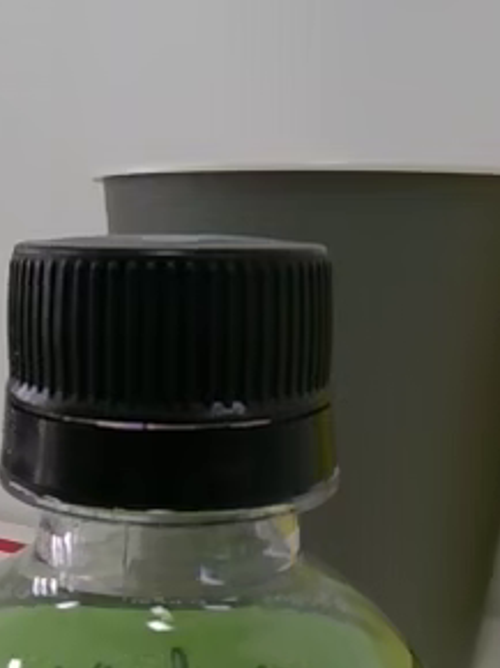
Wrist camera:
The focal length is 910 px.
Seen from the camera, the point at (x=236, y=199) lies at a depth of 32.0 cm.
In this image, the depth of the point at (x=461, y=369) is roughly 34.4 cm.
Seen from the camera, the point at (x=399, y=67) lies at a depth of 48.7 cm.
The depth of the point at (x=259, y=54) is 51.2 cm.
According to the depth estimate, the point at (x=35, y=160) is 57.5 cm from the camera.
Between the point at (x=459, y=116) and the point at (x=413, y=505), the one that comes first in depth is the point at (x=413, y=505).
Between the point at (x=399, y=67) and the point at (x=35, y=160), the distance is 23.0 cm.
